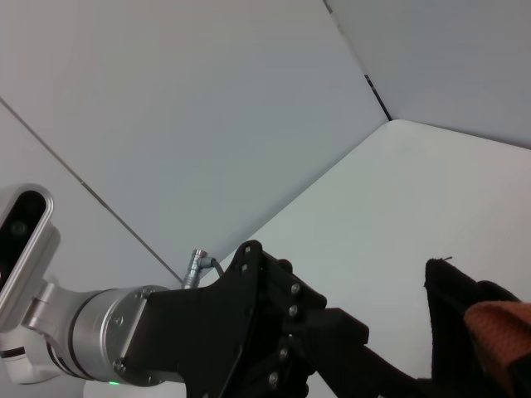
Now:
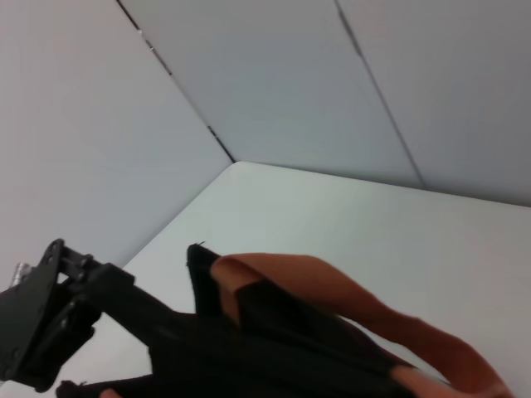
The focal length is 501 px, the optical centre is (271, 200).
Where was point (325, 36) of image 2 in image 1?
out of view
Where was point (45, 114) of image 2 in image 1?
[199, 56]
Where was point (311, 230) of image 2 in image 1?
[504, 220]
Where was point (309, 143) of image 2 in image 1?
[507, 107]
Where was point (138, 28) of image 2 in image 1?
out of view
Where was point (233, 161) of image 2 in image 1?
[390, 118]
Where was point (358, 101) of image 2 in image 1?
out of view
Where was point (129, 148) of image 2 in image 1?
[279, 98]
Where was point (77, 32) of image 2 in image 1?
out of view
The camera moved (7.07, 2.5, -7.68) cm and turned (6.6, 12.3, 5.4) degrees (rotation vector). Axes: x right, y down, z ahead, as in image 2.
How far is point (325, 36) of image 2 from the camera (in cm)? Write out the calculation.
Match in image 1: out of view, so can't triangulate
Estimated depth ≈ 48.1 cm
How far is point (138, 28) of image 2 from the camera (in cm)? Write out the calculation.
Match in image 1: out of view, so can't triangulate
Estimated depth ≈ 76.6 cm
